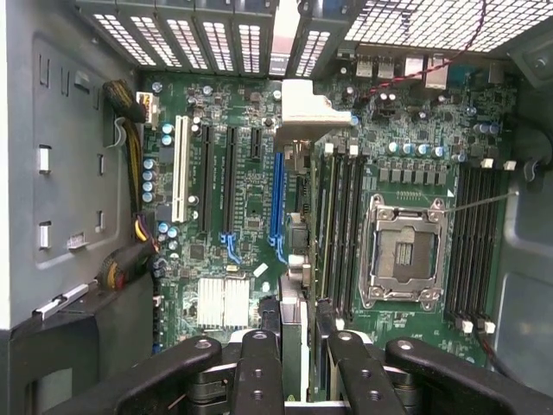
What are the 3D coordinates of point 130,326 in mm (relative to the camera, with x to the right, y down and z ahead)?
(-97, 77, 226)

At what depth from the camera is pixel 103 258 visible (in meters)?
0.238

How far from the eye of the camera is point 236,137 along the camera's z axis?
0.936ft

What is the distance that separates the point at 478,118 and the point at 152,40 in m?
0.271

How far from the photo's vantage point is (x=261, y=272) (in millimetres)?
297

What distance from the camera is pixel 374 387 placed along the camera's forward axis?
3.13 inches

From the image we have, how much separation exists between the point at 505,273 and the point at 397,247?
10.1 centimetres

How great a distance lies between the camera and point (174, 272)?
293 millimetres

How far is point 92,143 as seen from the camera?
0.706 ft

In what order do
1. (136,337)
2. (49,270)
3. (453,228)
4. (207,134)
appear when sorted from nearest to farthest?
(49,270) → (136,337) → (207,134) → (453,228)

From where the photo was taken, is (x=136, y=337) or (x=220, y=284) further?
(x=220, y=284)

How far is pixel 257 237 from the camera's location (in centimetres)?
29.5

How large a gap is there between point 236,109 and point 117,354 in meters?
0.201

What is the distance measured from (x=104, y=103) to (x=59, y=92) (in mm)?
53

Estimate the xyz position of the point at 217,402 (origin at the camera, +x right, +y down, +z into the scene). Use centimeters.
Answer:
(-1.7, 5.5, 9.8)

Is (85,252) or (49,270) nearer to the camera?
(49,270)

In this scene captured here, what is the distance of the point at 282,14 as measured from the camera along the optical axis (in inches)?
7.14

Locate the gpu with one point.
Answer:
(294, 260)
